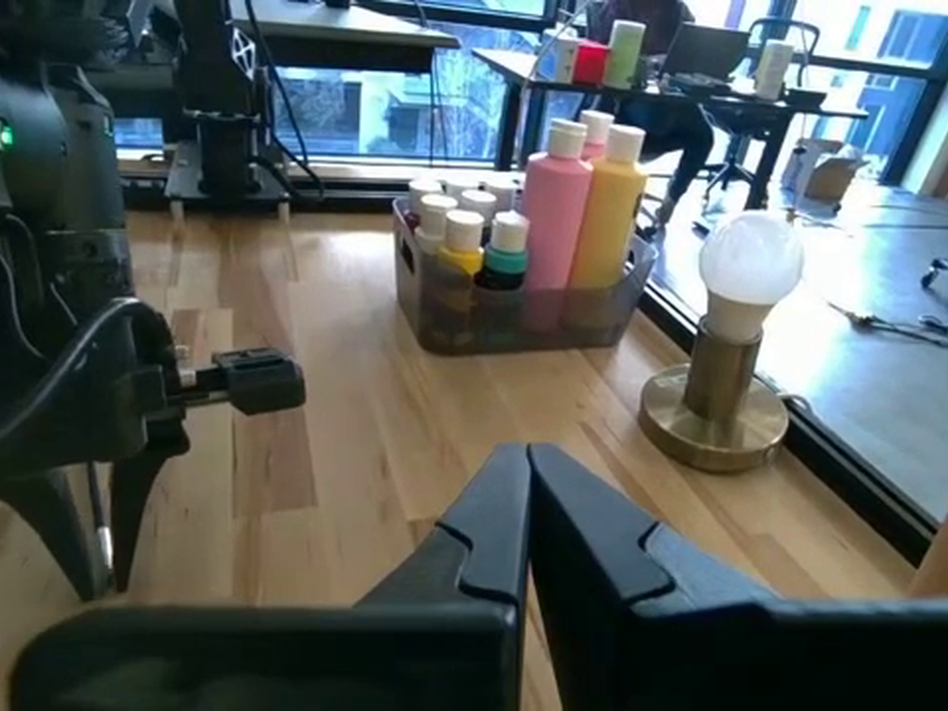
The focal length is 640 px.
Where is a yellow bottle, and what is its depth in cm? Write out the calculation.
Position in the image: (617, 186)
Edge pixels: (596, 287), (629, 127)
Apparent span = sqrt((629 - 596)^2 + (287 - 127)^2) = 163 px
Physical span: about 12.4 cm
Distance = focal length * physical span / apparent span = 640 * 12.4 / 163 = 48.7 cm
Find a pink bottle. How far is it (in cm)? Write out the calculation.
Position in the image: (555, 176)
Edge pixels: (547, 289), (563, 122)
Apparent span = sqrt((563 - 547)^2 + (289 - 122)^2) = 168 px
Physical span: about 12.4 cm
Distance = focal length * physical span / apparent span = 640 * 12.4 / 168 = 47.2 cm
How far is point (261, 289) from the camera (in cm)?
54.6
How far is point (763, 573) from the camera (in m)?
0.344
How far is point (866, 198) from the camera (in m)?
4.447
